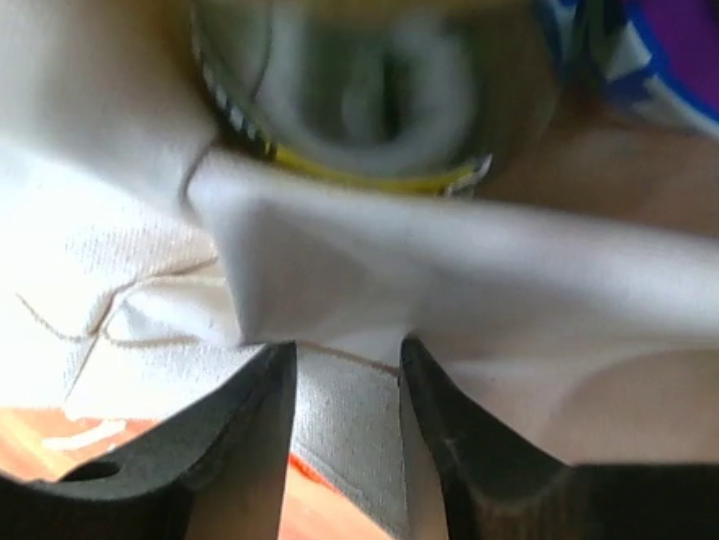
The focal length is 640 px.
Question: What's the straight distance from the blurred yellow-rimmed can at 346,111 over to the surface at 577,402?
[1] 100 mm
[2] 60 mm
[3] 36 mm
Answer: 1

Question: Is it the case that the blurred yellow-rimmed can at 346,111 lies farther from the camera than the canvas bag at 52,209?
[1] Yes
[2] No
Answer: 2

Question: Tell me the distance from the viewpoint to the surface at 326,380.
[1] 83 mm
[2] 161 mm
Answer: 2

